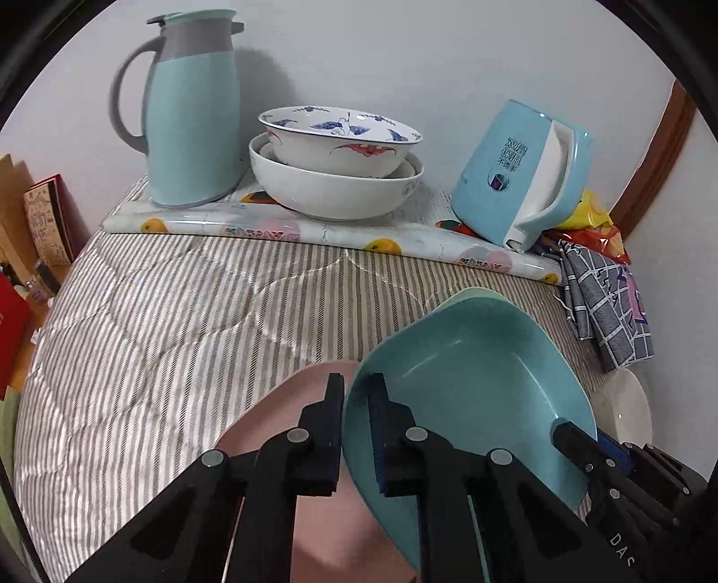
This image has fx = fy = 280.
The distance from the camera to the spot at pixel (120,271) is 0.201 m.
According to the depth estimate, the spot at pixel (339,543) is 0.125 m from the camera.
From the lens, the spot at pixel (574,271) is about 0.279 m away.
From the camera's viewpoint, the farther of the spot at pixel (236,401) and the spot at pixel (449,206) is the spot at pixel (449,206).
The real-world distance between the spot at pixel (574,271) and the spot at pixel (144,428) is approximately 0.480 m.
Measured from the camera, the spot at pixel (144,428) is 0.139 m away.
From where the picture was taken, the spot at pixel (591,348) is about 0.280 m away.
